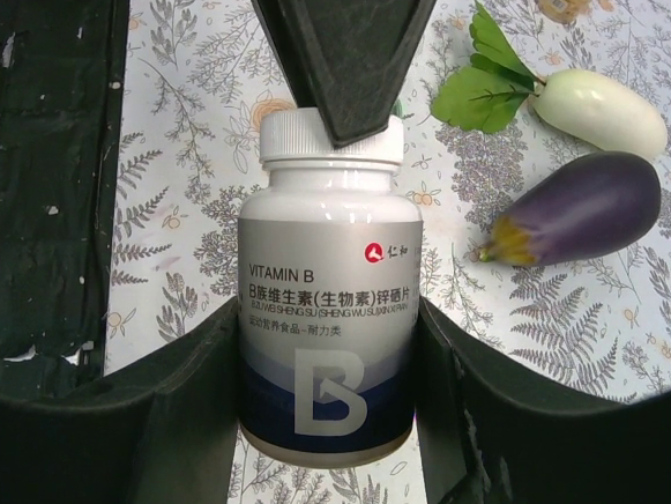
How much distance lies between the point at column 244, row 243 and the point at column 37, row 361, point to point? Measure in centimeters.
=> roughly 22.1 cm
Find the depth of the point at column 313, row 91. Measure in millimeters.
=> roughly 98 mm
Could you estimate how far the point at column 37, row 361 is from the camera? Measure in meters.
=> roughly 0.263 m
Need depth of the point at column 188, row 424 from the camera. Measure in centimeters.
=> roughly 8.5 cm
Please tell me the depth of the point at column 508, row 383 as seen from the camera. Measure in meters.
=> roughly 0.079 m
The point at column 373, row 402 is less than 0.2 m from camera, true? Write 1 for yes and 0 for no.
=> 1
